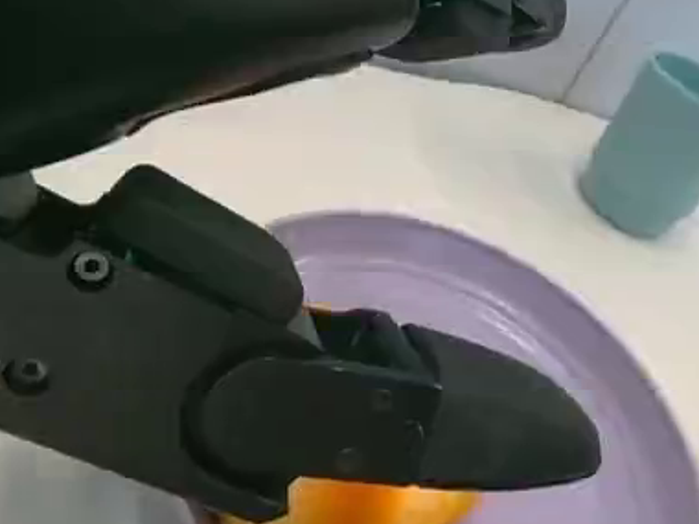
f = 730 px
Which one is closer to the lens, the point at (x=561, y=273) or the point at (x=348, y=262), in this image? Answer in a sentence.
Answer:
The nearer one is the point at (x=348, y=262).
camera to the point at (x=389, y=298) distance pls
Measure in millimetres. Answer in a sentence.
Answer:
It's about 315mm away.
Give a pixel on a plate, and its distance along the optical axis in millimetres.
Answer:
(x=620, y=510), 276mm
